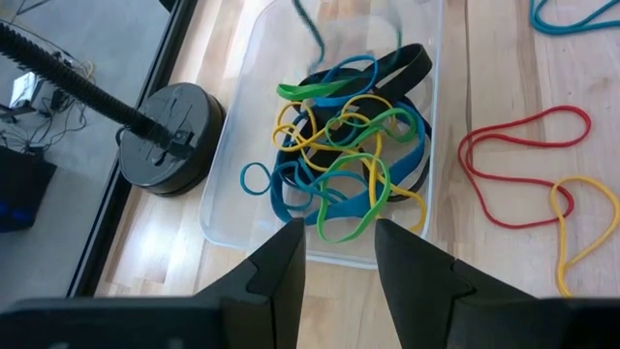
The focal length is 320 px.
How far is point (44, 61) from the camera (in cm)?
25.7
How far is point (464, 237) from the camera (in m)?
0.203
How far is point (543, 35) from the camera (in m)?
0.228
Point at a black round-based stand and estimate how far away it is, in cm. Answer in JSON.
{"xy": [167, 173], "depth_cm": 30.5}
